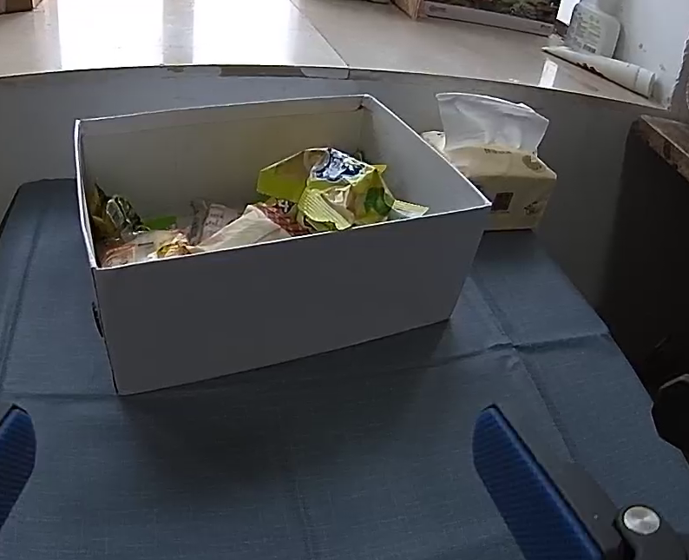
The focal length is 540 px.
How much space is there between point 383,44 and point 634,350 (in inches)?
38.68

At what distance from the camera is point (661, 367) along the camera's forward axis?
1.237 m

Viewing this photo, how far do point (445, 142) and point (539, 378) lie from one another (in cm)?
25.7

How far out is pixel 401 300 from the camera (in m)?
0.412

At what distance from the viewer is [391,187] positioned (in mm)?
510

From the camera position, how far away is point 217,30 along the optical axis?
60.5 cm

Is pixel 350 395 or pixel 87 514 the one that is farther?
pixel 350 395

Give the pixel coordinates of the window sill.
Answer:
(181, 34)

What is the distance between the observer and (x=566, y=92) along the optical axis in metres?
0.645

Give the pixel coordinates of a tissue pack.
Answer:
[498, 164]

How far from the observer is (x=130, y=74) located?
48.4 centimetres

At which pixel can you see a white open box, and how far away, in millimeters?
(277, 299), 348 millimeters

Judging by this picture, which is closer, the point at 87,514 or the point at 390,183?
the point at 87,514

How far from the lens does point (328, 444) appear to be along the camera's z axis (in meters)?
0.351

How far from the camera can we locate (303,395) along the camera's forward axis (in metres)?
0.379

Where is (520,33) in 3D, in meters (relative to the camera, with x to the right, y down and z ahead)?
(0.341, -0.445, 0.878)

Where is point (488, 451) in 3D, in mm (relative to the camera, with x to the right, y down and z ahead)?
(30, 35, 103)

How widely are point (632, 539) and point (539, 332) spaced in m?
0.426

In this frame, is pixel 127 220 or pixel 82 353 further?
pixel 127 220

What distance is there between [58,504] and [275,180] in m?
0.266
